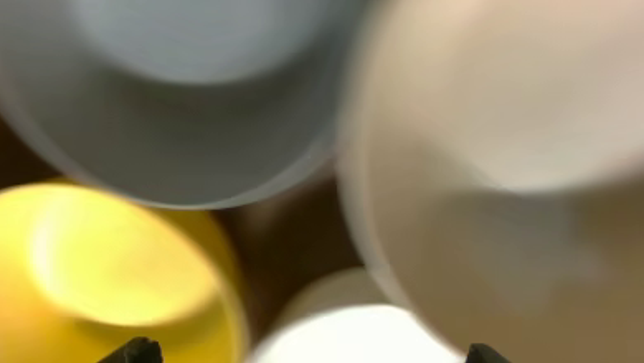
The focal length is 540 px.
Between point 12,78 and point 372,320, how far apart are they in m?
0.174

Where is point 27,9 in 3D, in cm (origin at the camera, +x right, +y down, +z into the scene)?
(-11.0, -6.5, 19.7)

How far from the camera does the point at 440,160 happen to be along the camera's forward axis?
0.669 feet

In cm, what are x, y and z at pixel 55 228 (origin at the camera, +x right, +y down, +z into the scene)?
(-11.6, 2.1, 22.9)

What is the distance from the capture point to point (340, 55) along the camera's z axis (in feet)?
0.639

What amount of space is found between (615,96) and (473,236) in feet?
0.234

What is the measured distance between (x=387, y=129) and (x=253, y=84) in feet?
0.196

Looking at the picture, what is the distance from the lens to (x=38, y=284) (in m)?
0.235

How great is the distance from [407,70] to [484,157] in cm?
5.5

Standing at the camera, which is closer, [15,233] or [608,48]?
[608,48]

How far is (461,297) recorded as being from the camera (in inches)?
7.24

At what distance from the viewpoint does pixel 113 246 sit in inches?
9.13

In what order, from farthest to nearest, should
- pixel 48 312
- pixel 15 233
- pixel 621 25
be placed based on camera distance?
pixel 48 312 > pixel 15 233 > pixel 621 25

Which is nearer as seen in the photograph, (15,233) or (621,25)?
(621,25)

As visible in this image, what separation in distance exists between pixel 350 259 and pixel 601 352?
0.098 meters

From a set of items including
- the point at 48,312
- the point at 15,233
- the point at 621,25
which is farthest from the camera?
the point at 48,312

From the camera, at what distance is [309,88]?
0.653 ft

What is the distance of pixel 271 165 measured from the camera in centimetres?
19.7

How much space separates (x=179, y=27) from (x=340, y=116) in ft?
0.223

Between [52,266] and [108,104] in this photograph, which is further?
[52,266]

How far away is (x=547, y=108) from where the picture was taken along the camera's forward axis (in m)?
0.197

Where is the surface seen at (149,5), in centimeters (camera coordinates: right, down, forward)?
(-6.3, -6.4, 19.3)

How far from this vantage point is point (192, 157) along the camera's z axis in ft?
0.645
